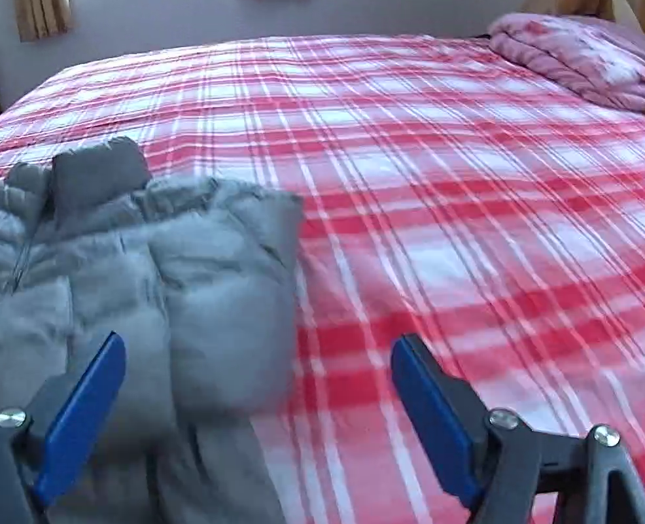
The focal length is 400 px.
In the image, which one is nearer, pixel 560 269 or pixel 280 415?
pixel 280 415

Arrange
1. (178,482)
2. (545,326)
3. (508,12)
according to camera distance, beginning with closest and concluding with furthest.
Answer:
(178,482), (545,326), (508,12)

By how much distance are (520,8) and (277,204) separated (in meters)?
1.83

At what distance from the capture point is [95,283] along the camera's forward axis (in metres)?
0.26

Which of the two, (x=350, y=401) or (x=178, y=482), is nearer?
(x=178, y=482)

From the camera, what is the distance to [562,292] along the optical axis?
0.30 metres

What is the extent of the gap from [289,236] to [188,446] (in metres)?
0.17

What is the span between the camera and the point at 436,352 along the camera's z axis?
0.26 meters

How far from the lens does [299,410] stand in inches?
9.00

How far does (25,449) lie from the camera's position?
0.06 meters

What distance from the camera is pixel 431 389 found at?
0.306 ft

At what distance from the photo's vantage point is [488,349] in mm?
262

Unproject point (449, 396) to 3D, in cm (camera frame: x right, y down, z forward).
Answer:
(3.1, 3.2, 8.9)

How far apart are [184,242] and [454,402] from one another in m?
0.24

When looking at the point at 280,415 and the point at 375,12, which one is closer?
the point at 280,415

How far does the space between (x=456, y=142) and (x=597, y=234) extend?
0.755ft

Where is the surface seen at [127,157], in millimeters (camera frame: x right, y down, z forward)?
(-200, -107, 372)

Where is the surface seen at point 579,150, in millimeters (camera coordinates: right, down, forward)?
(406, -158, 514)

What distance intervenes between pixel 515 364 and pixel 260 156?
1.185 ft

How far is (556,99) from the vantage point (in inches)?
28.21

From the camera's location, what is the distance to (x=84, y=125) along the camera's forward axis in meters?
0.57

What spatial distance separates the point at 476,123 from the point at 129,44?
1883 millimetres

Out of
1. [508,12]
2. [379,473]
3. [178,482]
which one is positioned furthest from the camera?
[508,12]
